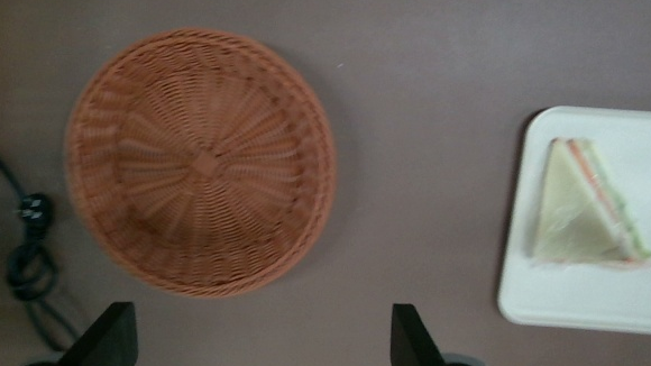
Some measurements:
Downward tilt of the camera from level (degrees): 78
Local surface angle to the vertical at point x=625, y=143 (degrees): 89
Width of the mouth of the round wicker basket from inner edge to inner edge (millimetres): 274
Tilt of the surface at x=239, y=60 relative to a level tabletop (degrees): 62
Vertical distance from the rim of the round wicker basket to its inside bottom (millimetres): 46
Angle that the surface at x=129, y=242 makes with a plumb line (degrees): 34
